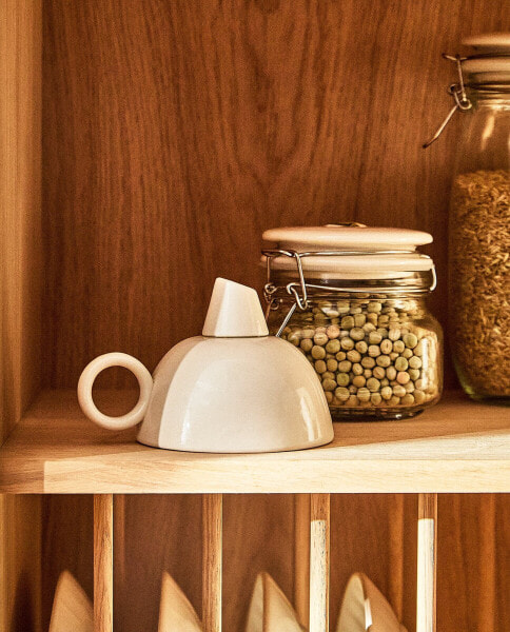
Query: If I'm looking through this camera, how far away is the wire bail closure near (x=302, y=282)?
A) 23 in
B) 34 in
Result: B
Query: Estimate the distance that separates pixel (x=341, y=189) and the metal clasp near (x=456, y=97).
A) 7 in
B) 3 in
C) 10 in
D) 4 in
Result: D
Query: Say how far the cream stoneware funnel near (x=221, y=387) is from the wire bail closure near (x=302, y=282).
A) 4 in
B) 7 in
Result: A
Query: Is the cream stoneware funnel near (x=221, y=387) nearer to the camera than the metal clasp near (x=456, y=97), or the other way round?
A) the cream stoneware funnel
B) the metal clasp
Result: A
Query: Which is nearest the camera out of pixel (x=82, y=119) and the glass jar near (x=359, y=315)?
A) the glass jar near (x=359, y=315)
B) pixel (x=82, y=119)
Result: A
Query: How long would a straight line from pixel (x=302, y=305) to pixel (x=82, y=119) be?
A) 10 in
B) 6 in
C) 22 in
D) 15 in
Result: A
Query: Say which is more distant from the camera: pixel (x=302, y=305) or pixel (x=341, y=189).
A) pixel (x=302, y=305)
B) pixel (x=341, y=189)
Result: B
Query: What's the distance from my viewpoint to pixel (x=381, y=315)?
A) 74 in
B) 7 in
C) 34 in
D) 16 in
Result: C
